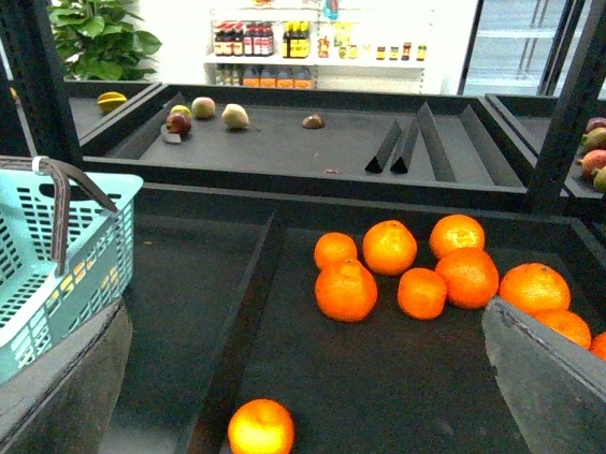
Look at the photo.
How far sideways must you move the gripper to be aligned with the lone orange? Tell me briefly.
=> Best guess: 0.4 inches left.
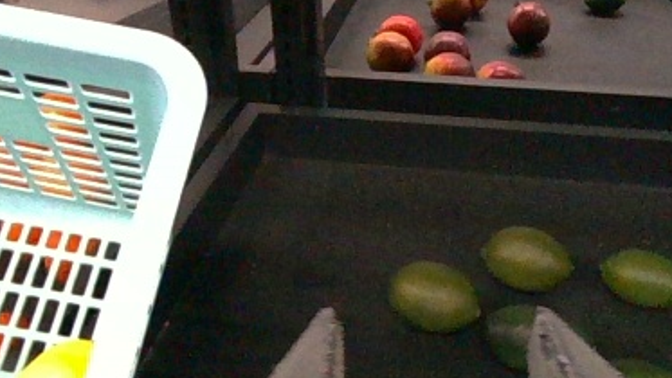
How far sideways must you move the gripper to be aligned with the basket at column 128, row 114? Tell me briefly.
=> Best guess: 5.2 inches left.
